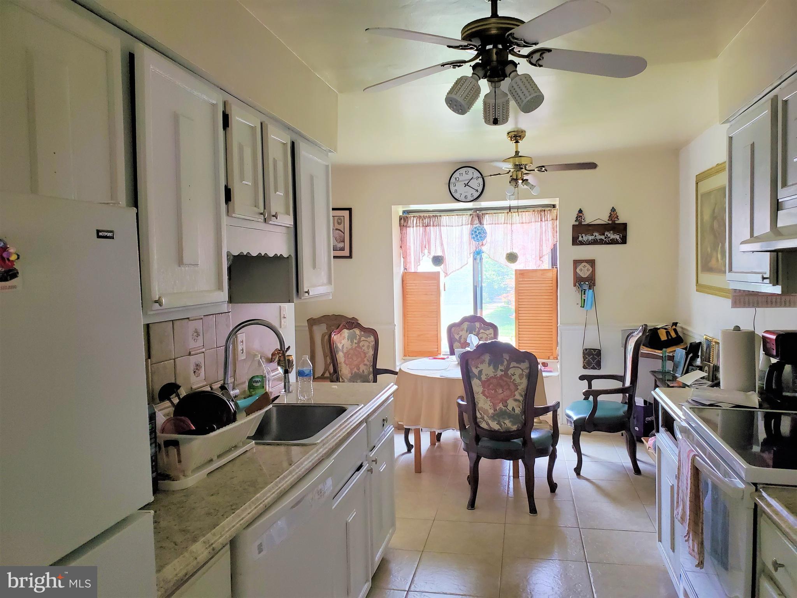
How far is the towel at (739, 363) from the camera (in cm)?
246.0
